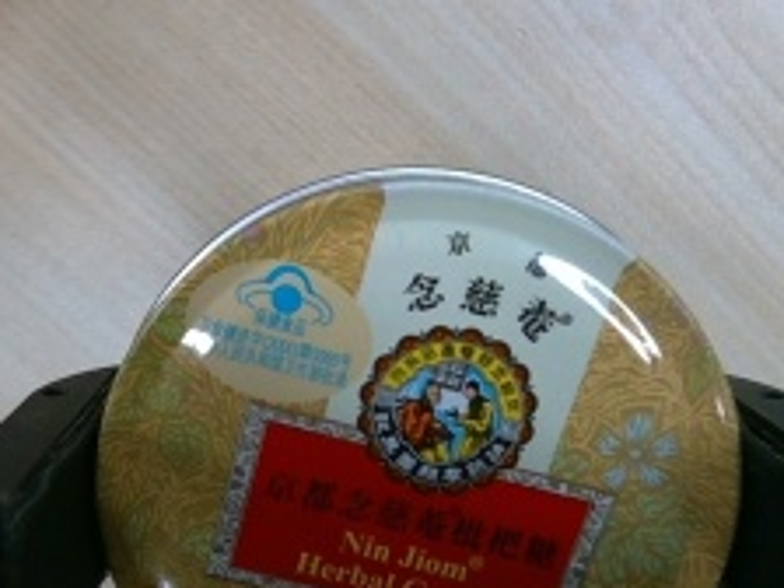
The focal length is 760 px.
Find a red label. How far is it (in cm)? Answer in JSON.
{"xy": [460, 558], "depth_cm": 7.2}
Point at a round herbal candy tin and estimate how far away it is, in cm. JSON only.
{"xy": [421, 439], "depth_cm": 6.9}
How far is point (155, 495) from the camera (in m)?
0.072
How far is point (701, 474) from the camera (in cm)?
7.0
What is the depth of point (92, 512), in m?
0.076
